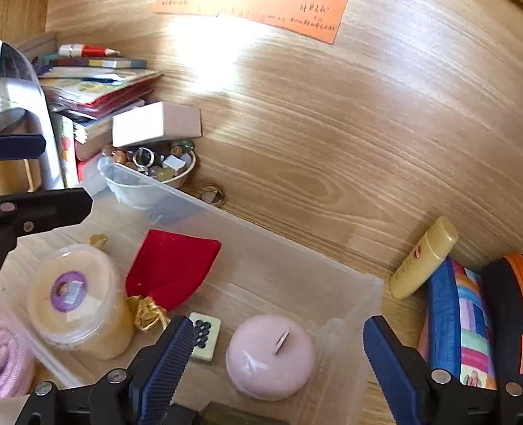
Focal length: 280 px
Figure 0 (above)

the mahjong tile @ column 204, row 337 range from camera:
0.182 meters.
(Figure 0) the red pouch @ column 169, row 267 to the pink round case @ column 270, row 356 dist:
0.107 meters.
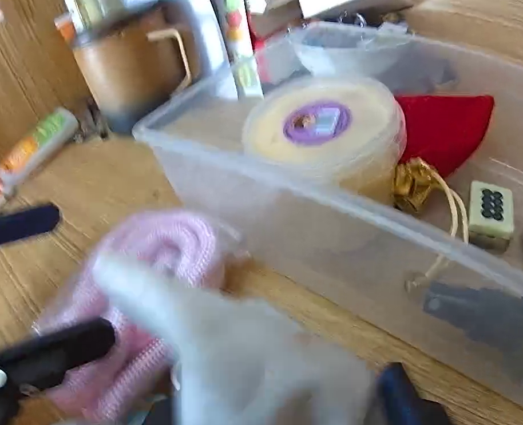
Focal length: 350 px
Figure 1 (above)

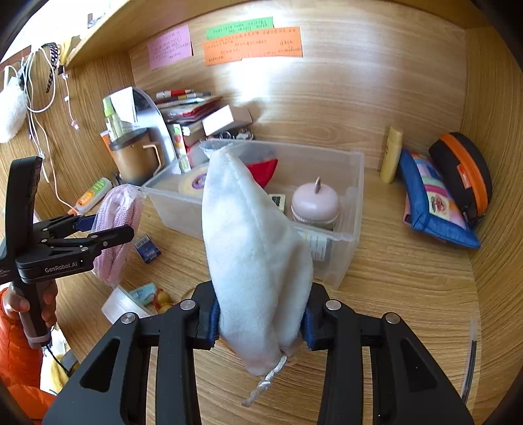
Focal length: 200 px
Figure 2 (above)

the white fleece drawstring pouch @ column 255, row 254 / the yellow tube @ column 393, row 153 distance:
0.321 meters.
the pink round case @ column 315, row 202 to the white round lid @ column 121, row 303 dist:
0.222 meters.
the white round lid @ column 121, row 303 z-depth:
0.125 meters.
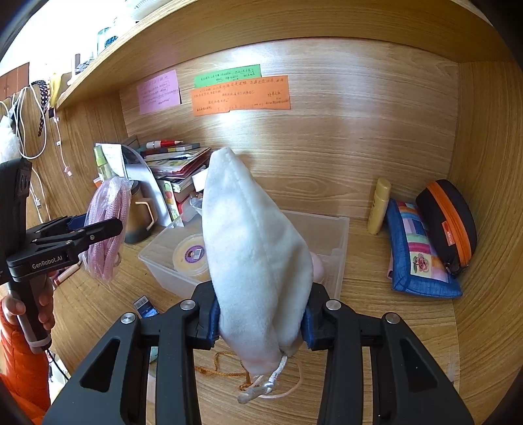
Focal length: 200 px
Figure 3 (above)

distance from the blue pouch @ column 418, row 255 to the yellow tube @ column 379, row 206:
0.120 meters.
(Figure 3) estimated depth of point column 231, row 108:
0.348 meters.
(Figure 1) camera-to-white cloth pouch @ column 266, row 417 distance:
0.068 meters.
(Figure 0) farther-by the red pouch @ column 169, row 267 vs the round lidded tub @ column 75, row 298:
0.079 meters.
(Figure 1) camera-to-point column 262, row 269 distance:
0.180 meters.
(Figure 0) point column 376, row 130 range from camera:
0.246 meters.
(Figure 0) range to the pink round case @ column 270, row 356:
0.157 meters.
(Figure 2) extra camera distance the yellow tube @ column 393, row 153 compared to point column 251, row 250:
0.194 meters.
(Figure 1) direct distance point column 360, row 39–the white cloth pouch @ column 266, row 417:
0.236 meters.
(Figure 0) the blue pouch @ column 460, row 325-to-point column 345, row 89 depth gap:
0.058 meters.
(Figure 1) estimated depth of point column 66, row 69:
0.381 meters.
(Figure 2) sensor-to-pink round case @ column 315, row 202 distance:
0.227 meters.
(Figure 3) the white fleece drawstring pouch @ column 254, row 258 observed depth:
0.077 meters.
